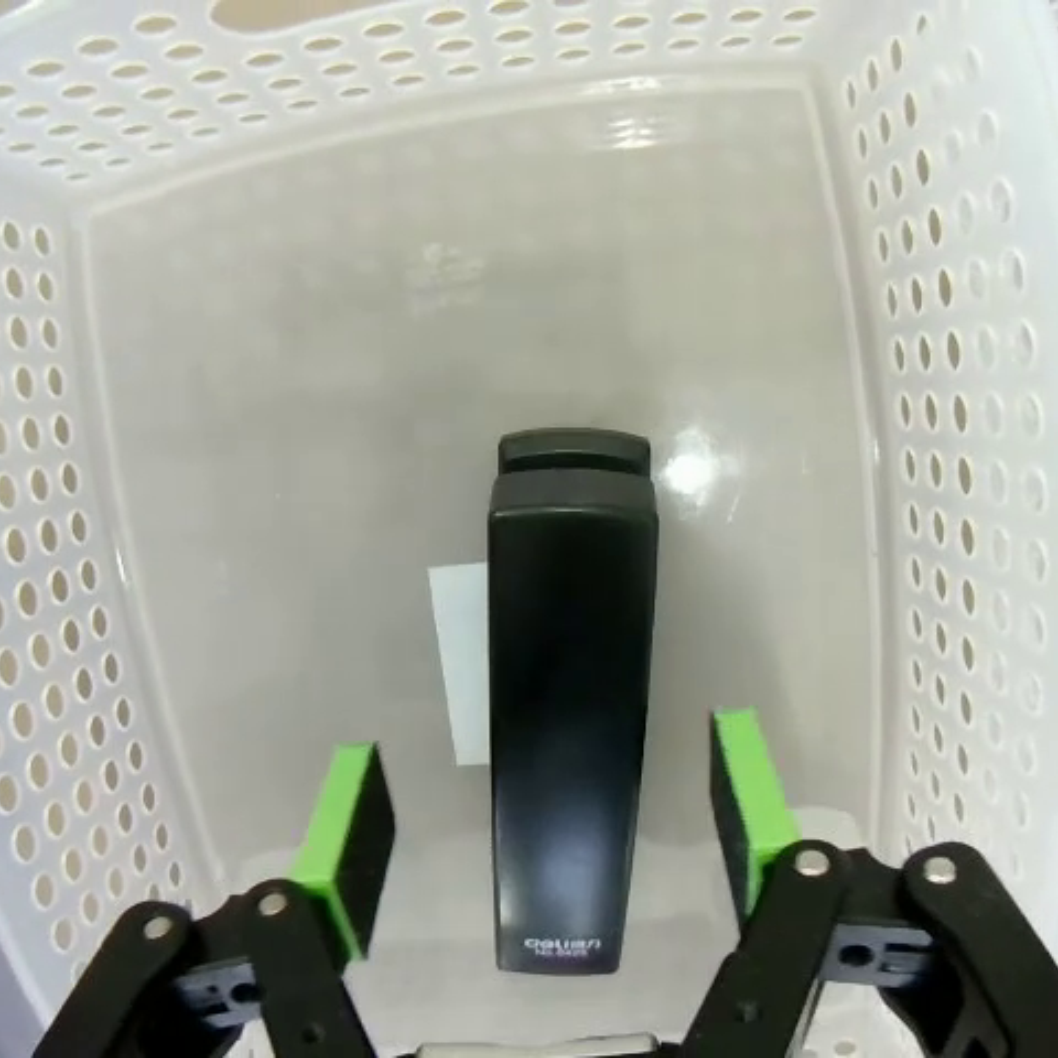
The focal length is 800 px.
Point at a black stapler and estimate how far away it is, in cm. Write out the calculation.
Position in the image: (571, 706)
Edges: (490, 702), (646, 702)
Apparent size = 646 - 490 = 156 px
True size ≈ 2.8 cm
Distance from the camera = focal length × true size / apparent size = 800 × 2.8 / 156 = 14.4 cm
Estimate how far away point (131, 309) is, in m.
0.18
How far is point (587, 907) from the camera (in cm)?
15.1
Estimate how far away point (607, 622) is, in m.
0.14
